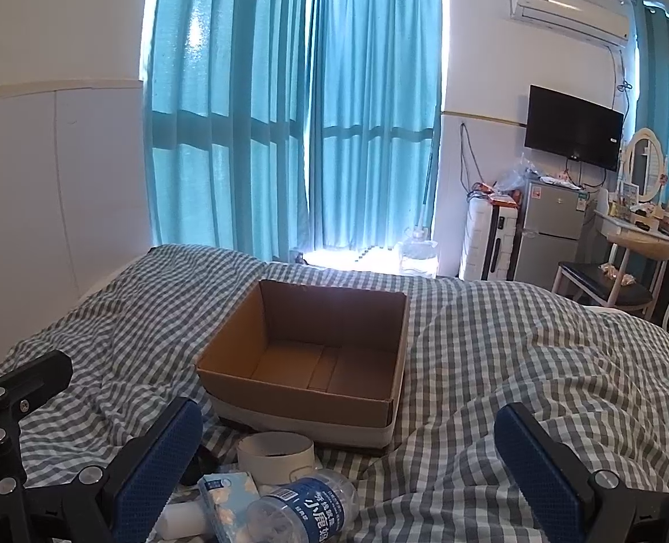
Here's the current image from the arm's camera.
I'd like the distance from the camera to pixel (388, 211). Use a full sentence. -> Judging by eye, pixel (388, 211) is 255 centimetres from the camera.
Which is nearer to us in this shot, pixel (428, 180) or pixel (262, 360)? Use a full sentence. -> Between pixel (428, 180) and pixel (262, 360), the one closer to the camera is pixel (262, 360).
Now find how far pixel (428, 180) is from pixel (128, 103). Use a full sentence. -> Pixel (128, 103) and pixel (428, 180) sit about 202 centimetres from each other.
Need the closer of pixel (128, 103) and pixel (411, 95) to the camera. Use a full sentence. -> When pixel (128, 103) and pixel (411, 95) are compared by distance to the camera, the closer is pixel (128, 103).
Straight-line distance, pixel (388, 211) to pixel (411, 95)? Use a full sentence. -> Pixel (388, 211) and pixel (411, 95) sit about 88 centimetres from each other.
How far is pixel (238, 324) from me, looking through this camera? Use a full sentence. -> The depth of pixel (238, 324) is 45 centimetres.
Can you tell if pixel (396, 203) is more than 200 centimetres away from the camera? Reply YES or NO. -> YES
